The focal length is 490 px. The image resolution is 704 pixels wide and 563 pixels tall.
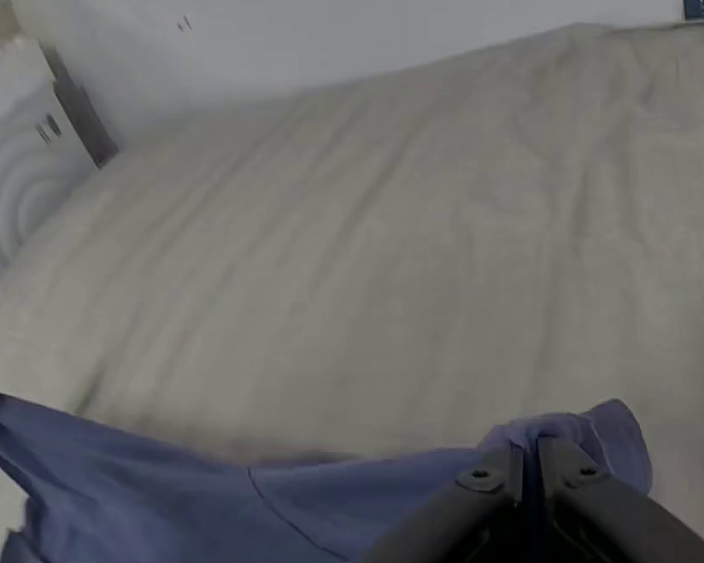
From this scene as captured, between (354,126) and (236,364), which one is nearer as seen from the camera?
(236,364)

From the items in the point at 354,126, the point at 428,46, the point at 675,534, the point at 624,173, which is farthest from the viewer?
the point at 428,46

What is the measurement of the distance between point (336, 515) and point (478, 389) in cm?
13.2

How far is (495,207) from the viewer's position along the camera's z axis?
1.513 ft

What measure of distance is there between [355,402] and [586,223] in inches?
9.80

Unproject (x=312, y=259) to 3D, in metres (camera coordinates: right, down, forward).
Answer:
(-0.044, -0.023, 0.540)

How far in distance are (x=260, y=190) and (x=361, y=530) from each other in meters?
0.564

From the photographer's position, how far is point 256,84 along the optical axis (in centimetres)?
122.6

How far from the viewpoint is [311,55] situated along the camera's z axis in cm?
109.7

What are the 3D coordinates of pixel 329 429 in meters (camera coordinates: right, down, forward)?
(-0.022, 0.113, 0.373)

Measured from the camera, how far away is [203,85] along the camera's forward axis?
130.7cm

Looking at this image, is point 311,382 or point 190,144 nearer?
point 311,382

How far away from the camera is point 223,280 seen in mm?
593

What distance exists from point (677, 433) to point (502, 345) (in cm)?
14.4

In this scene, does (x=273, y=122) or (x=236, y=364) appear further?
(x=273, y=122)

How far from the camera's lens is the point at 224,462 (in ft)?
1.318

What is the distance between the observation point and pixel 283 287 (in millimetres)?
525

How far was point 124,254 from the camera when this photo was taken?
2.652 feet

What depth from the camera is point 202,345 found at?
20.57 inches

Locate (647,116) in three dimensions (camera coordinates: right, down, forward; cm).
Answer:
(32.8, -19.1, 45.8)

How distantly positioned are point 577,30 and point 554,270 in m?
0.643

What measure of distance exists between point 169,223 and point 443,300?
57.2 cm

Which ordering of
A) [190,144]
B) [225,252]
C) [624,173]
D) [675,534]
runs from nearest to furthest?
[675,534], [624,173], [225,252], [190,144]
